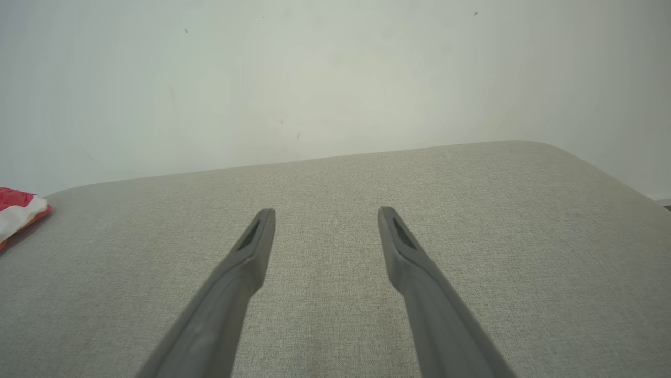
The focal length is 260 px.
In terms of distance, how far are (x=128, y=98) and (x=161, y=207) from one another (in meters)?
0.408

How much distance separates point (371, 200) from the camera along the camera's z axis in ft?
1.027

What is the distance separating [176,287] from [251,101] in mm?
458

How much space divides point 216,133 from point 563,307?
67.4cm

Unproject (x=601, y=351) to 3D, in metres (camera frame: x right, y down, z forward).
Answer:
(0.169, 0.092, 0.157)

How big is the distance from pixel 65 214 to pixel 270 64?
44.9cm

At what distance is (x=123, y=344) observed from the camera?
0.655 ft

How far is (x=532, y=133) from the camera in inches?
22.40

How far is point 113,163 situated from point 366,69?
69.4 cm

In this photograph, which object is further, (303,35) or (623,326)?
(303,35)

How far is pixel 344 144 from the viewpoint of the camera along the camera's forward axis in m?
0.609

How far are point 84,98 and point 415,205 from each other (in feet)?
2.604

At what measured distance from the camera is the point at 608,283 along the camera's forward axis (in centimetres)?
19.3

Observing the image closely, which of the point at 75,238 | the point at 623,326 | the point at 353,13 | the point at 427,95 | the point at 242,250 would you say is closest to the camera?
the point at 242,250

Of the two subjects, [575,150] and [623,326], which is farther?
[575,150]

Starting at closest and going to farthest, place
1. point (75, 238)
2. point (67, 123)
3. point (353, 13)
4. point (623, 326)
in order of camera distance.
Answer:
point (623, 326), point (75, 238), point (353, 13), point (67, 123)

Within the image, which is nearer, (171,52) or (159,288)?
(159,288)

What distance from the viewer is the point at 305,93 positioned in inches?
21.83

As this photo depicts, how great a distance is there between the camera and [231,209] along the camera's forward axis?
333mm

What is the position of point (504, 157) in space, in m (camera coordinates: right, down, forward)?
(0.248, -0.077, 0.385)

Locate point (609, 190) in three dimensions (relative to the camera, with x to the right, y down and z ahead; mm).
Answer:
(316, -21, 290)

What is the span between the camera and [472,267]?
8.67 inches

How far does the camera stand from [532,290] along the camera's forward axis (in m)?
0.197
